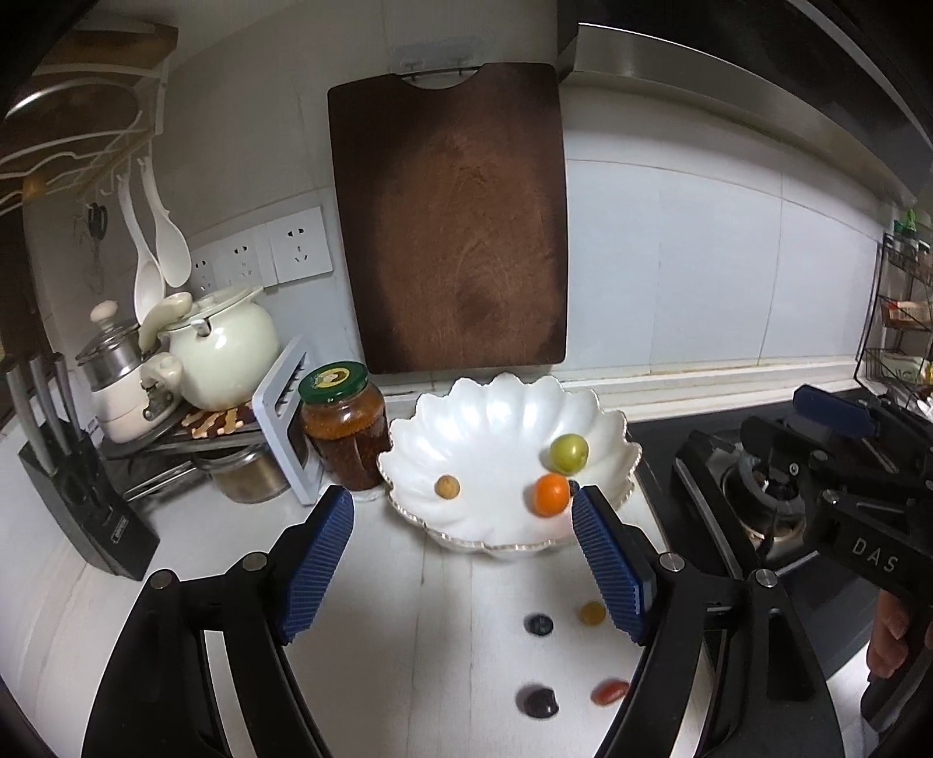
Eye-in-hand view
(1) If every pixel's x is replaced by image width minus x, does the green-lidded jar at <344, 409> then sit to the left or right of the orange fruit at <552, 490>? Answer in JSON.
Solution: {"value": "right"}
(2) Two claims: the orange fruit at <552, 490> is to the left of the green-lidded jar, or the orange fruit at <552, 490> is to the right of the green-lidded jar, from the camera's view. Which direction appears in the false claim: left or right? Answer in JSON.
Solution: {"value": "left"}
